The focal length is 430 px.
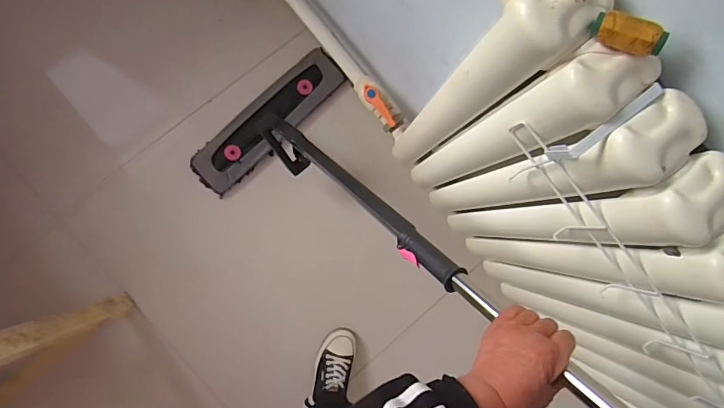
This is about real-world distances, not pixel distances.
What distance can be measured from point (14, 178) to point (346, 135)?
1.295 metres

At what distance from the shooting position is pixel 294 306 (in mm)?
1121

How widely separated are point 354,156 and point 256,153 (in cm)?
45.3

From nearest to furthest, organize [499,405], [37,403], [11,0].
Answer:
1. [499,405]
2. [37,403]
3. [11,0]

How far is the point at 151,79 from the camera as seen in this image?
179.0 centimetres

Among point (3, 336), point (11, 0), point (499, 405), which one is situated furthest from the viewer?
point (11, 0)

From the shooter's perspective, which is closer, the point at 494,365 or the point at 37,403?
the point at 494,365

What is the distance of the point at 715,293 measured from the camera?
0.366 metres

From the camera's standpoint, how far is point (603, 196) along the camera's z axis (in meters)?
0.430

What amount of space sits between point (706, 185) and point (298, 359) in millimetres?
961

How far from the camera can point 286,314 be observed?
3.676 feet

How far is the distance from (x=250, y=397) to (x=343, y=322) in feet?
0.977

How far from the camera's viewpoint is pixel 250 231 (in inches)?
44.92

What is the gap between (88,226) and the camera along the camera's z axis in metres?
1.109

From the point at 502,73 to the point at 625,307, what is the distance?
0.350m

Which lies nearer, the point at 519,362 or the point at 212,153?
the point at 519,362

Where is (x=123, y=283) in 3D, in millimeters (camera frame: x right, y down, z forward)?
(-604, 203, 1125)

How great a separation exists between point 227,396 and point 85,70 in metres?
1.356

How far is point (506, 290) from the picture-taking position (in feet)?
3.319

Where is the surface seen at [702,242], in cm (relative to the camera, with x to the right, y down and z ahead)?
(29.5, 3.3, 35.9)

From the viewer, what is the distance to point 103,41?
5.488ft

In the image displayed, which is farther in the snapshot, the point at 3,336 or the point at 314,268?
the point at 314,268

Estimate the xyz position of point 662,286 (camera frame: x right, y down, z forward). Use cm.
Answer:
(30.8, 8.5, 42.6)
